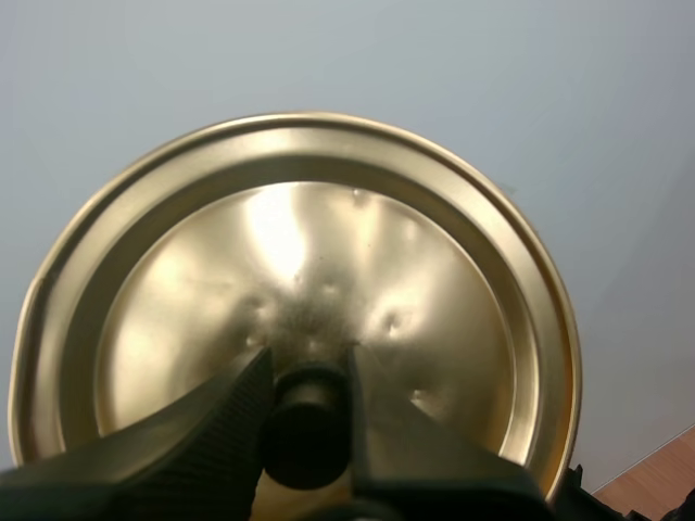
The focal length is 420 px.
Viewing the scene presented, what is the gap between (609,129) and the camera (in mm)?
356

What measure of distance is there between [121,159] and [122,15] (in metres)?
0.088

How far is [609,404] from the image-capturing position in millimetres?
498

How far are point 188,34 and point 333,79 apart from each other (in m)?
0.098

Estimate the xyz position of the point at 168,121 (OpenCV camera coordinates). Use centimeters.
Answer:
(-12.6, -9.3, 28.3)

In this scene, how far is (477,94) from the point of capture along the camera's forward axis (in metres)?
0.320

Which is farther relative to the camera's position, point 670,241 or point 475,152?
point 670,241

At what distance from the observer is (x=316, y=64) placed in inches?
11.43

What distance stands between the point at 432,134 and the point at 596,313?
0.265 meters

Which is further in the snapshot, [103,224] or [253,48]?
[253,48]

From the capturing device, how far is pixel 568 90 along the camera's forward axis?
33.5cm

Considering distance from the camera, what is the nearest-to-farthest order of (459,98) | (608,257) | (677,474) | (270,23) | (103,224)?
1. (103,224)
2. (270,23)
3. (459,98)
4. (608,257)
5. (677,474)

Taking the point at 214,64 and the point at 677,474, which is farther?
the point at 677,474

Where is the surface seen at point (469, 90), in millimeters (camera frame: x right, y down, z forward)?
(87, -128, 318)

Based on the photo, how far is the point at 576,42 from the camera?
0.324m

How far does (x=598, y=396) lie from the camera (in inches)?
19.16

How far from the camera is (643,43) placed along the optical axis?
0.337 m

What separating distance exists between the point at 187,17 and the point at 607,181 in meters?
0.358

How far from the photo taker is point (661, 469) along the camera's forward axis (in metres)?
0.545

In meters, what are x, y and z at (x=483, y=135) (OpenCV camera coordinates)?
(0.101, -0.098, 0.332)

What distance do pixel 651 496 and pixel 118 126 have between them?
70.2 cm

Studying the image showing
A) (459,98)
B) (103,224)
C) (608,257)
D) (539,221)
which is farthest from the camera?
(608,257)

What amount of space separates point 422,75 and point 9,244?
313 mm
